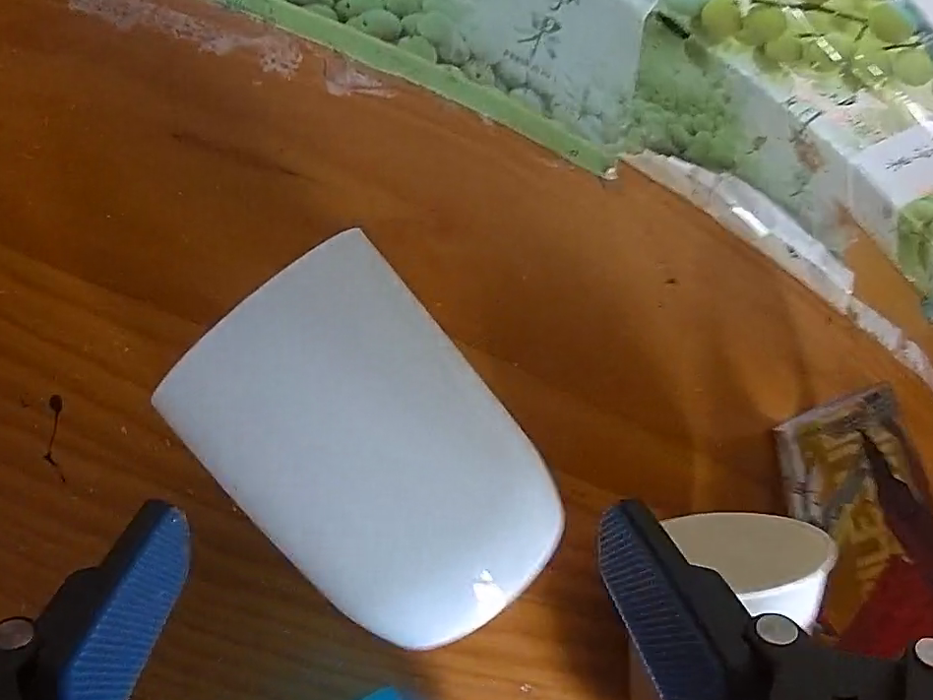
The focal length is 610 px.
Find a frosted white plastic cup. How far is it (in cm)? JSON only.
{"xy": [325, 404], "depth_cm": 12.1}
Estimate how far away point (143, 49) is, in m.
0.178
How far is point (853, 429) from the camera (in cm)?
16.6
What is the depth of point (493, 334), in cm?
19.0
